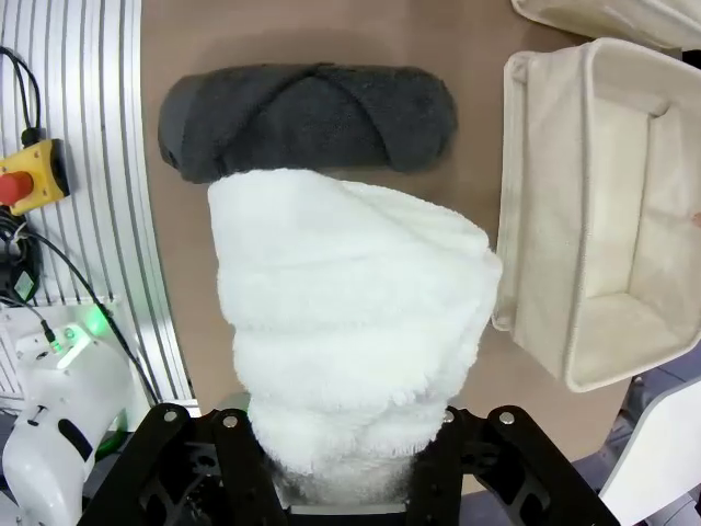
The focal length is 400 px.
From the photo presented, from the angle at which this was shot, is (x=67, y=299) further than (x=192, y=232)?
Yes

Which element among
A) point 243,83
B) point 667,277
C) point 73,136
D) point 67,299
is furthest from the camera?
point 67,299

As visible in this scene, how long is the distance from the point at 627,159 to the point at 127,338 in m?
0.673

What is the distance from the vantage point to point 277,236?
8.8 cm

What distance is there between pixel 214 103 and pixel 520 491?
0.858 feet

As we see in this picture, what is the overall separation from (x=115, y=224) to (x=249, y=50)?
301 millimetres

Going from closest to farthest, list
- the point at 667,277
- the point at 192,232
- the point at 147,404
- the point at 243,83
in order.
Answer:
the point at 243,83 < the point at 192,232 < the point at 667,277 < the point at 147,404

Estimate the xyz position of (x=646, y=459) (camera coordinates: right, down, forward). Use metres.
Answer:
(0.628, 0.401, 0.605)

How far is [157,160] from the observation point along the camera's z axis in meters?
0.299

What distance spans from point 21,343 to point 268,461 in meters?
0.583

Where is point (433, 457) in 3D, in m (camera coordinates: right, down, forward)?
(0.022, 0.049, 0.096)

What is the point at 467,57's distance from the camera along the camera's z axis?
30.1 centimetres

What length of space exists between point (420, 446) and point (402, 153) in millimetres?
208

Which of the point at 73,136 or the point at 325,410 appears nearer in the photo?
the point at 325,410

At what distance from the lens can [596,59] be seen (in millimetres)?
237

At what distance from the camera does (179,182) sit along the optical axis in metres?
0.308

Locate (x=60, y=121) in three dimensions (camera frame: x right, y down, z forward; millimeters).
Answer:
(-375, -194, 388)

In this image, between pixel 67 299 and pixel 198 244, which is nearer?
pixel 198 244

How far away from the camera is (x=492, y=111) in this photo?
1.053 feet

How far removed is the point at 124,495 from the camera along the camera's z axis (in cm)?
7.2

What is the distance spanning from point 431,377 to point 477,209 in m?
0.290

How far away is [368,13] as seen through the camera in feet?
0.918

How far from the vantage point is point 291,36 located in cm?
28.0
